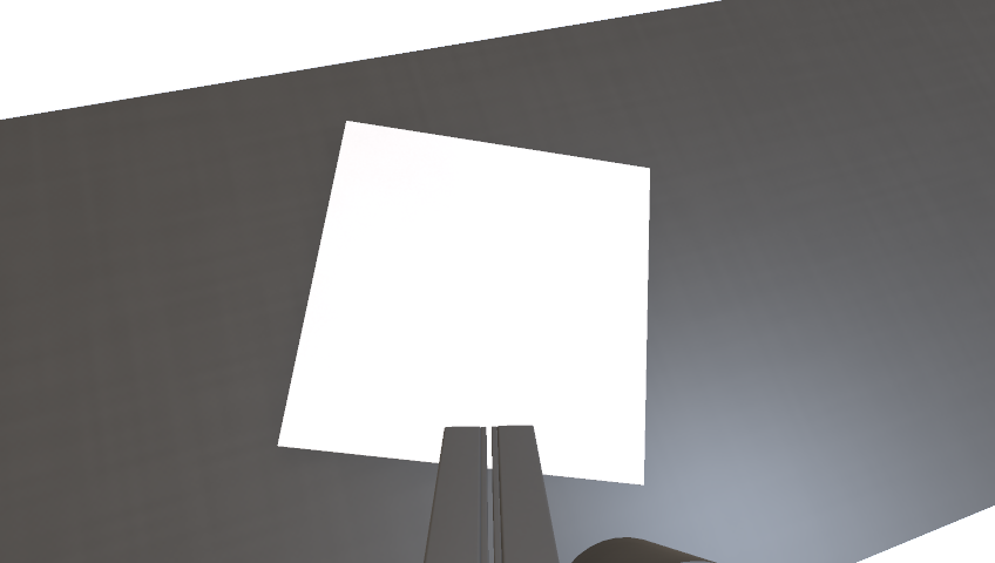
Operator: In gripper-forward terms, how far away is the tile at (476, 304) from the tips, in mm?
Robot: About 85 mm
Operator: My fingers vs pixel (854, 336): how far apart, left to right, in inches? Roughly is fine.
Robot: Right by 5 in
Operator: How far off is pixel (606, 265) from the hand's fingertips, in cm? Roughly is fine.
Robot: About 11 cm
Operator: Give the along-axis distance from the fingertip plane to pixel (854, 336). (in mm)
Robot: About 92 mm
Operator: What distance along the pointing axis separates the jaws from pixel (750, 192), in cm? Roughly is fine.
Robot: About 13 cm
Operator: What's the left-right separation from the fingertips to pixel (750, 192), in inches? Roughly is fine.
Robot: Right by 4 in
